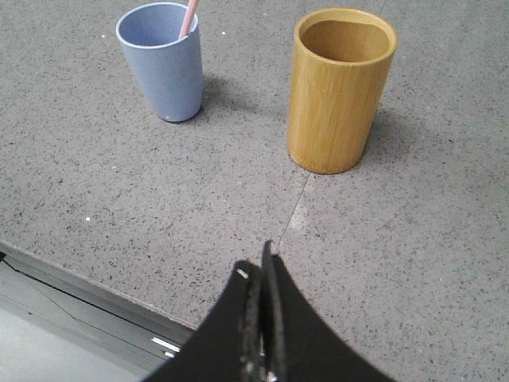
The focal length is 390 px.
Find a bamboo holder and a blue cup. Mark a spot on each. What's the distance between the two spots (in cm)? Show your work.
Bamboo holder: pixel (343, 45), depth ≈ 35.6 cm
Blue cup: pixel (165, 63), depth ≈ 37.0 cm
Difference across the image ≈ 16.5 cm
Depth difference = 37.0 − 35.6 = 1.4 cm
Total distance = √(difference across the image² + depth difference²) = √(16.5² + 1.4²) = 16.6 cm
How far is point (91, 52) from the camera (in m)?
0.535
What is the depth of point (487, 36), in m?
0.532
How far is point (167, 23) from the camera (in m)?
0.414
